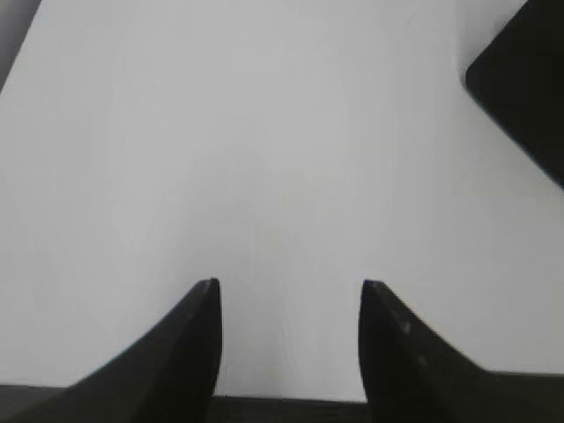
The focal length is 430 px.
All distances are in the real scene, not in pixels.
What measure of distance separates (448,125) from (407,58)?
95 mm

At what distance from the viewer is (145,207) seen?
0.383 metres

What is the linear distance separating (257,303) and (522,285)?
0.214 m

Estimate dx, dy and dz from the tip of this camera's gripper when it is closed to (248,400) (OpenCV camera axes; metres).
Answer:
(-0.027, 0.110, 0.192)

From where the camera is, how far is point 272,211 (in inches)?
15.09

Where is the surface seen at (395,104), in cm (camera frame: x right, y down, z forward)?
(11.5, -9.4, 44.3)

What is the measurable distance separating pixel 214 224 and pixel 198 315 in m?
0.284

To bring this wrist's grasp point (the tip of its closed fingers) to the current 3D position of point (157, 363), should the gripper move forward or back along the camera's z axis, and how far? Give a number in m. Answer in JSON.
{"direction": "back", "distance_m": 0.042}

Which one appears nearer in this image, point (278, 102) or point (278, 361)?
point (278, 361)

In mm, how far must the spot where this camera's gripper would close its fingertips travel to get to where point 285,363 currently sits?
221

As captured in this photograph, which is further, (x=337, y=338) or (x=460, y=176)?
(x=460, y=176)

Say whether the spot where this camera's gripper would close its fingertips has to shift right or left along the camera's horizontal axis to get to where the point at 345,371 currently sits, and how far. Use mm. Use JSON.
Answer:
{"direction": "right", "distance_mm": 44}

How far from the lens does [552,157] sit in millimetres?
390

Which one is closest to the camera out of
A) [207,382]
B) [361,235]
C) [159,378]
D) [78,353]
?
[159,378]

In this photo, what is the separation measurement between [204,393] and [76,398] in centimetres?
4.0

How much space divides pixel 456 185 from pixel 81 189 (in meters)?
0.338

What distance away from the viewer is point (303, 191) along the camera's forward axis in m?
0.394

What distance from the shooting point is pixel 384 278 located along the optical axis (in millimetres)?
355

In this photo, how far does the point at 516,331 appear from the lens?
0.336m

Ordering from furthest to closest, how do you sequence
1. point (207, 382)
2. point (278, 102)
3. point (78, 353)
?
1. point (278, 102)
2. point (78, 353)
3. point (207, 382)

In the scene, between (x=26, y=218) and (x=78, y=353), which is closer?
(x=78, y=353)

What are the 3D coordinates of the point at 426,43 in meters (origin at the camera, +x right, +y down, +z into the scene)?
(0.160, -0.170, 0.484)

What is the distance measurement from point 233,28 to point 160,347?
18.29 inches

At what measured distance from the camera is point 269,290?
349 mm

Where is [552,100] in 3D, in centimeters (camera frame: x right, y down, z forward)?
(22.5, -8.0, 36.4)

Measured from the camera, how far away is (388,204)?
0.388 metres

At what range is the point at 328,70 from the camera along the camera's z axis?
1.522 ft
